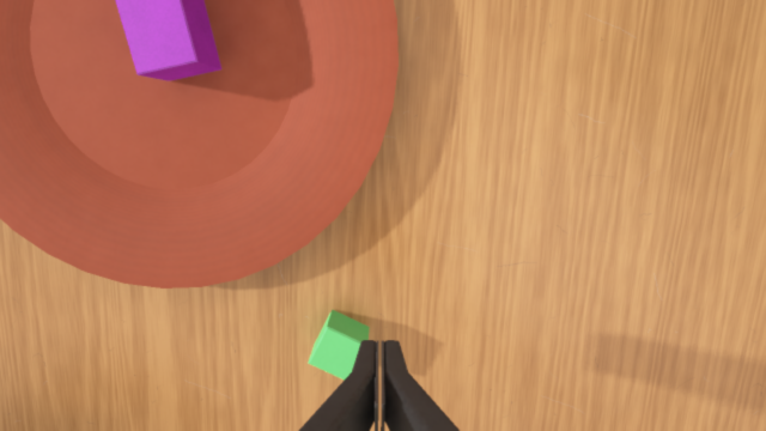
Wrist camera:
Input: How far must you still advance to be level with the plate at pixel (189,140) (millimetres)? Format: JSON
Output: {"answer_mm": 51}
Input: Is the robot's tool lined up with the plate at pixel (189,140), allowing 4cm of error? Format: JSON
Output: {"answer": false}
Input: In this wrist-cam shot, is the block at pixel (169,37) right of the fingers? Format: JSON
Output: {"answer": false}
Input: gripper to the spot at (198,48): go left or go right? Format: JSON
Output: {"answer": "left"}
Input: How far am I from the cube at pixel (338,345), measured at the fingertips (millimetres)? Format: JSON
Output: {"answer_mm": 41}
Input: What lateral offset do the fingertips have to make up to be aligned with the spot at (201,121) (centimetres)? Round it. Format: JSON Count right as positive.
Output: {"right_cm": -7}
